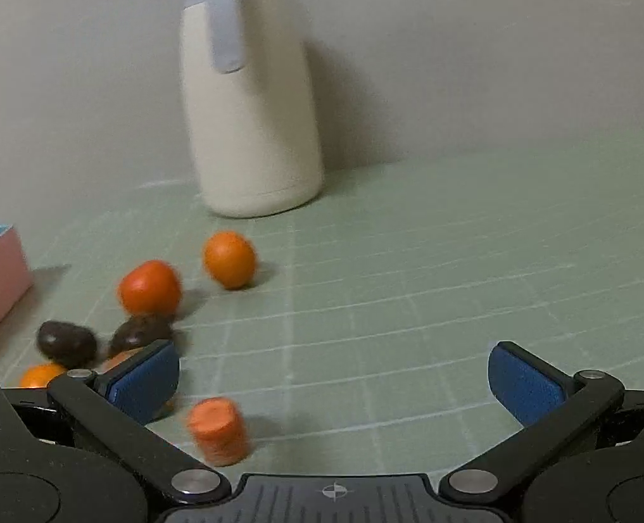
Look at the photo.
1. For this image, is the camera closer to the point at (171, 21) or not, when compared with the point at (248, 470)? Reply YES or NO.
NO
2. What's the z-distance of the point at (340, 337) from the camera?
approx. 250mm
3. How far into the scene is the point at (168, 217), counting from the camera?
approx. 478mm
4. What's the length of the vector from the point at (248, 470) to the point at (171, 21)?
approx. 510mm
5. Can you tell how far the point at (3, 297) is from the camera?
approx. 312mm
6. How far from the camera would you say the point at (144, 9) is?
approx. 484mm
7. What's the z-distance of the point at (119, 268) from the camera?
approx. 373mm
